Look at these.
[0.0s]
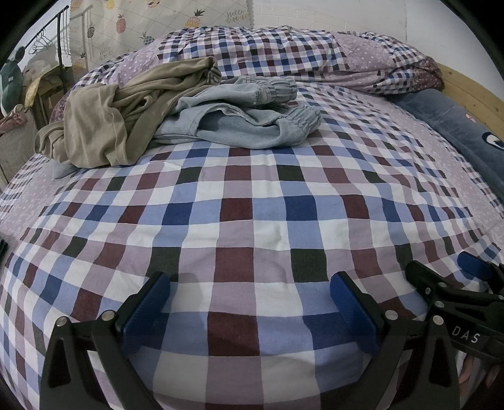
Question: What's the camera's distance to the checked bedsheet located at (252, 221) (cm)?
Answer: 14.1 cm

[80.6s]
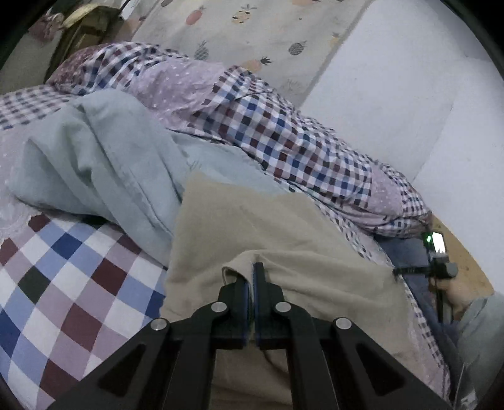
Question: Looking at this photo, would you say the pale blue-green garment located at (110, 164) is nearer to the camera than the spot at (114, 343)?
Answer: no

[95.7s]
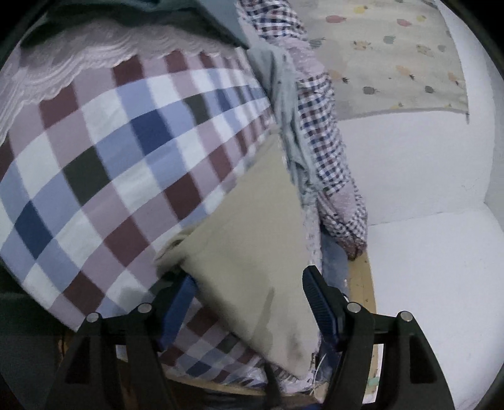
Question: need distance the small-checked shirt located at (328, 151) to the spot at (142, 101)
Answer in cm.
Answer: 96.6 cm

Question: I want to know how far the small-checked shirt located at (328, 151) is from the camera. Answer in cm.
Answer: 88.9 cm

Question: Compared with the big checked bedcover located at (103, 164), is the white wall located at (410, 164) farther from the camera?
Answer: yes

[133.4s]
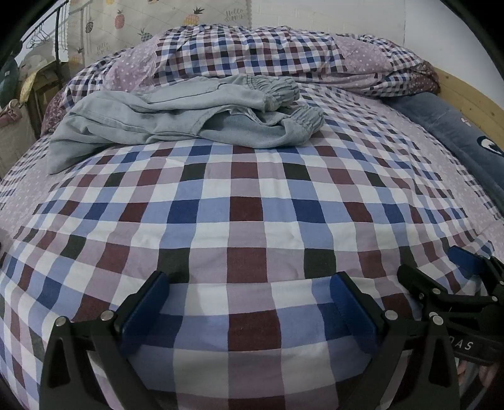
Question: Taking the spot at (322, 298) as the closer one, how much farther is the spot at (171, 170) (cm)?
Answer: 8.1 cm

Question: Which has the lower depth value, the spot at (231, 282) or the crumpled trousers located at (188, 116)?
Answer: the spot at (231, 282)

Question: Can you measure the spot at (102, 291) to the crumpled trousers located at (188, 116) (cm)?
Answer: 21.4 cm

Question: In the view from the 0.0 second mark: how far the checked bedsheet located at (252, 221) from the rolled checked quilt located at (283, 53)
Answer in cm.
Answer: 64.0 cm

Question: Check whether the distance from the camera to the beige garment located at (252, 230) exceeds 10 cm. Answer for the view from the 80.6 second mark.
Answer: yes

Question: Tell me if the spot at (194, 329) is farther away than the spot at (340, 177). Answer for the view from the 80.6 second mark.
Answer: no

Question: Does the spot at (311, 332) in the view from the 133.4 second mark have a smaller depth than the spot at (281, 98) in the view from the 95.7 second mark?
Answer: yes

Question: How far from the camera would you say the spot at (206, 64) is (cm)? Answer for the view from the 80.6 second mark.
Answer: 43.5 cm

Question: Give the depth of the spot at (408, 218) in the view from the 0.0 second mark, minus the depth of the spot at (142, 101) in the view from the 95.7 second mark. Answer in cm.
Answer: 5.9 cm

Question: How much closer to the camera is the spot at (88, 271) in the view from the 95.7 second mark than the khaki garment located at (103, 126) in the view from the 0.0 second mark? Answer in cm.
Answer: 10.6 cm

